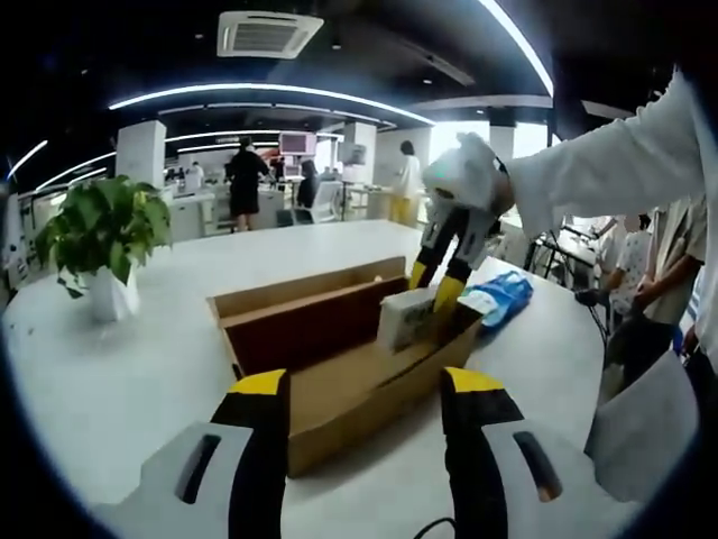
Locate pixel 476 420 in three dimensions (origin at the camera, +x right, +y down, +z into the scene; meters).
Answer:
(0.037, 0.052, 0.062)

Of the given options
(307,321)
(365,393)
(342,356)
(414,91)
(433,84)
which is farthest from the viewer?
(414,91)

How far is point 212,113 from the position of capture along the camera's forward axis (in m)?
3.67

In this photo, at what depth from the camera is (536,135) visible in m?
3.16

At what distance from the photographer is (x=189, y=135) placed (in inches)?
157.16

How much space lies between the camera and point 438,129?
4873 millimetres

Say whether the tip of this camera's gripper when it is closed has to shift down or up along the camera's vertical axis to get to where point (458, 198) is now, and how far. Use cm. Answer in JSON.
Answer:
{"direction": "up", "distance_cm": 12.3}

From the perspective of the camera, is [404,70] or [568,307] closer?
[568,307]

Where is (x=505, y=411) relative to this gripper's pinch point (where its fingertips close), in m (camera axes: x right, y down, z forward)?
(0.052, 0.001, -0.062)

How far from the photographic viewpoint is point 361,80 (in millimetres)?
3326

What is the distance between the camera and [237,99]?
3.27 meters

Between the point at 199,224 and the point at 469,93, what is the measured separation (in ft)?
15.64

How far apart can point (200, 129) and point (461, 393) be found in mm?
6906

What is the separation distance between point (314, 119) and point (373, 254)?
6.14 m

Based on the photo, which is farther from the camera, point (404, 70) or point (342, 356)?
point (404, 70)

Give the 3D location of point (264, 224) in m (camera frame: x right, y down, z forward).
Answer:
(-1.307, -0.550, 2.760)

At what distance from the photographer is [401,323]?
23.5cm

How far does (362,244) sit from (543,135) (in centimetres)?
471.0

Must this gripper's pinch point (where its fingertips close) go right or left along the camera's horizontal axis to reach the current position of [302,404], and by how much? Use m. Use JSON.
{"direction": "left", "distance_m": 0.074}

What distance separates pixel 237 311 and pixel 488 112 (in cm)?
536.5

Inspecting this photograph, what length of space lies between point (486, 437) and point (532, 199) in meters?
0.28

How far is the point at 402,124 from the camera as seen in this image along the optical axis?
5.40 meters

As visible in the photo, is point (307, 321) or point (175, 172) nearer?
point (307, 321)

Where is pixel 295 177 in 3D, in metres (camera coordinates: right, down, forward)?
(-0.999, -1.242, 3.018)

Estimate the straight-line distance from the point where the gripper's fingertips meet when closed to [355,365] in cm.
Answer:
20.2

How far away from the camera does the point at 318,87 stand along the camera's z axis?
3.35 m

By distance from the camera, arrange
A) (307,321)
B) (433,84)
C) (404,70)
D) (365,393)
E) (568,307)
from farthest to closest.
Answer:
(433,84), (404,70), (568,307), (307,321), (365,393)
